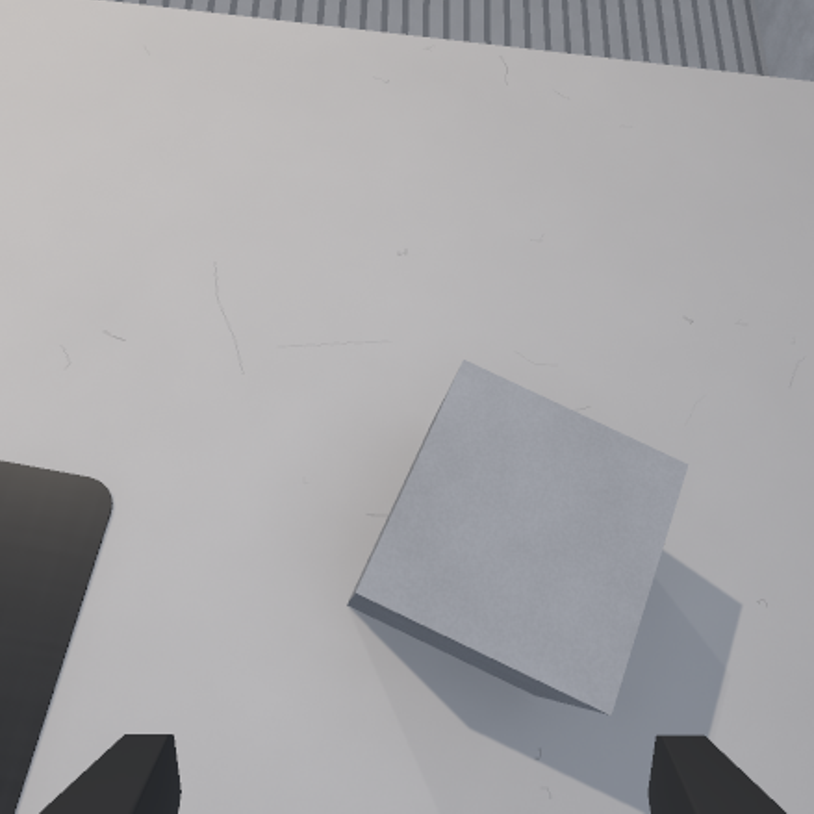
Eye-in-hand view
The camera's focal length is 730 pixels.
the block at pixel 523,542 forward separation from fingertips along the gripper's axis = 6.2 cm
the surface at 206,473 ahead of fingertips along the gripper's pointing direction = 11.5 cm
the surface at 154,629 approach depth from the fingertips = 8.7 cm
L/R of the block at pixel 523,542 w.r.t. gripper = right
